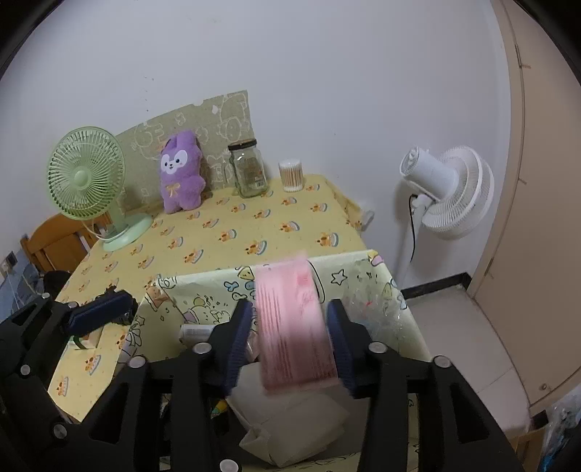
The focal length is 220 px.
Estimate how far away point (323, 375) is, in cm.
9.6
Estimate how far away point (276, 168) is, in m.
0.62
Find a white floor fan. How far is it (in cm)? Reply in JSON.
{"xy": [446, 189], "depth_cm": 46.9}
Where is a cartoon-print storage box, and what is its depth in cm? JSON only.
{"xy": [203, 290], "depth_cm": 17.3}
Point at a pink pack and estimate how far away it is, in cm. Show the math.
Pixel: (294, 327)
Edge pixels: (257, 330), (324, 319)
Size in pixels = √((324 − 257)² + (330 − 319)²) = 68 px
Physical size ≈ 3.6 cm
Depth = focal length × physical size / size in pixels = 220 × 3.6 / 68 = 11.6 cm
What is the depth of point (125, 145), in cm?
50.8
